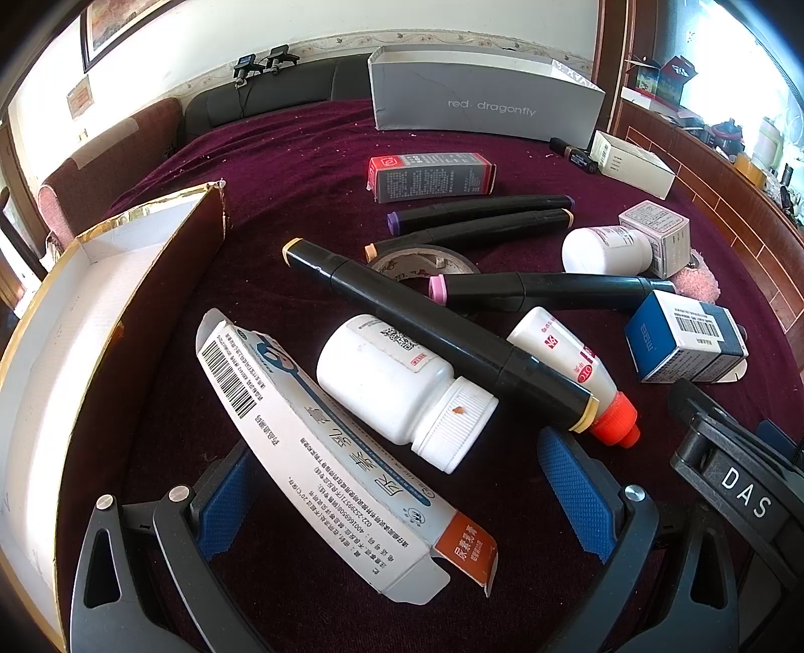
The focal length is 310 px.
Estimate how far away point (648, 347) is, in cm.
11.1
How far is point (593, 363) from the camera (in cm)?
8.9
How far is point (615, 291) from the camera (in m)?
0.118
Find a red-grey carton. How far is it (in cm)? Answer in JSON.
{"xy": [432, 176], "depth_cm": 19.7}
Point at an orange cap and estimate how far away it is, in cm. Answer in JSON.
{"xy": [615, 420], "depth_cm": 8.8}
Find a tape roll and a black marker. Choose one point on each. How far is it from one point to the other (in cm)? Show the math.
Tape roll: at (422, 264), depth ≈ 14.4 cm
Black marker: at (432, 332), depth ≈ 9.5 cm
Difference in the image plane ≈ 3.4 cm
Depth difference = 14.4 - 9.5 = 4.9 cm
Distance = sqrt(difference in the image plane^2 + depth difference^2) = sqrt(3.4^2 + 4.9^2) = 6.0 cm
